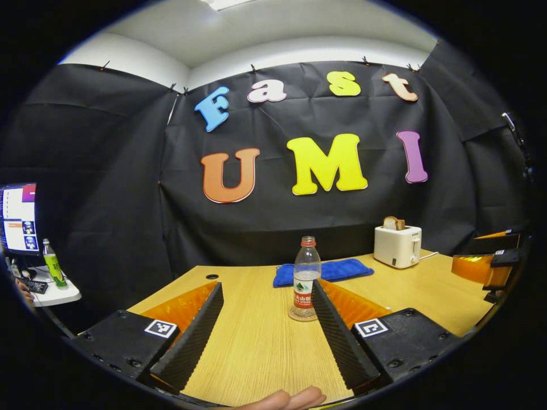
Checking: how far is the round coaster located at [300, 316] from my camera right now, in m? Number only. 0.321
closest to cam between the white toaster located at [398, 246] and the point at [356, 143]? white toaster located at [398, 246]
From the camera, how far is the point at [389, 150], in m? Number only. 0.685
Find the distance between the point at [189, 237] and the camera. Use m. Number only. 0.809
distance from camera to the point at [296, 74], in m? Number only. 0.820
Depth estimate for the point at [182, 255], please. Use m. Number only. 0.800
